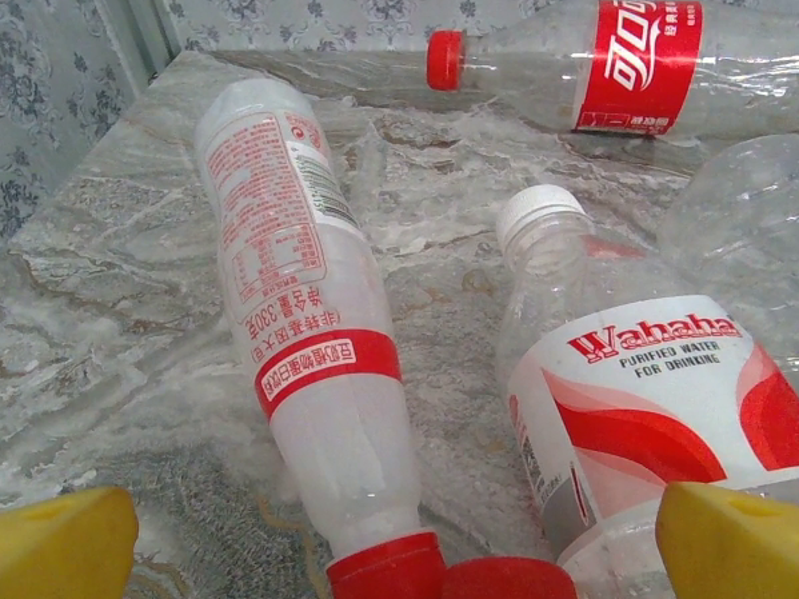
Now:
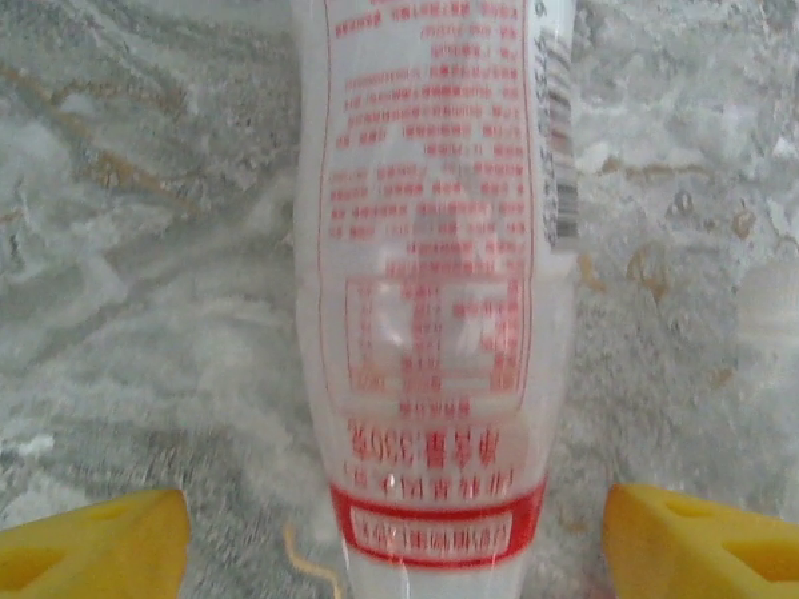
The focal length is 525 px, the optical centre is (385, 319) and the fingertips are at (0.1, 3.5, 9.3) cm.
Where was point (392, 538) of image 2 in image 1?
[283, 377]
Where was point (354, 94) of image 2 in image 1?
[226, 201]
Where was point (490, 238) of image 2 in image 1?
[286, 212]
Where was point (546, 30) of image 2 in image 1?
[302, 155]
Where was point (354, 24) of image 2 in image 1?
[222, 181]
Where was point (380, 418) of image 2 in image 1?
[256, 306]
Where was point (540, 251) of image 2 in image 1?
[315, 213]
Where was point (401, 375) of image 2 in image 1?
[260, 278]
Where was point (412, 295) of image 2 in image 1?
[257, 245]
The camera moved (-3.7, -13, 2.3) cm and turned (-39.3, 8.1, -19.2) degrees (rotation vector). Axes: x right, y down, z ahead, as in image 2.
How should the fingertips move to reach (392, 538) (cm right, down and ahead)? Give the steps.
In image 1: (283, 377)
Lens distortion: small
Without the rotation = (283, 377) rotated by (39.3, -8.1, 19.2) degrees = (226, -89)
Disparity in y = -89 − 538 = -627 px
Pixels from centre = -89 − 319 = -408 px
Depth = (focal length × move down − pixels from centre × move ahead) / disparity = (525 × (-13) − (-408) × 2.3) / (-627) = (-6825 − (-938.4)) / (-627) = -5886.6 / (-627) = 9.4 cm
Right of the camera = (x − centre x) × depth / focal length = (392 − 385) × 9.4 / 525 = 0.1 cm
Down from the camera = (y − centre y) × depth / focal length = (538 − 319) × 9.4 / 525 = 3.9 cm
From the fingertips = (right, down, depth) − fingertips = (0.1, 3.9, 9.4) − (0.1, 3.5, 9.3) = (0.0, 0.4, 0.1) cm
Would closing now pinch that exact spot? yes
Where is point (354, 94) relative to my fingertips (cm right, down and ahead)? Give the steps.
In image 1: (226, 201)
Lens distortion: small
Without the rotation = (226, 201) rotated by (39.3, -8.1, 19.2) degrees = (176, -506)
Disparity in y = -506 − 94 = -600 px
Pixels from centre = -506 − 319 = -825 px
Depth = (focal length × move down − pixels from centre × move ahead) / disparity = (525 × (-13) − (-825) × 2.3) / (-600) = (-6825 − (-1897.5)) / (-600) = -4927.5 / (-600) = 8.2 cm
Right of the camera = (x − centre x) × depth / focal length = (354 − 385) × 8.2 / 525 = -0.5 cm
Down from the camera = (y − centre y) × depth / focal length = (94 − 319) × 8.2 / 525 = -3.5 cm
From the fingertips = (right, down, depth) − fingertips = (-0.5, -3.5, 8.2) − (0.1, 3.5, 9.3) = (-0.6, -7.0, -1.1) cm
Would closing now pinch that exact spot? no
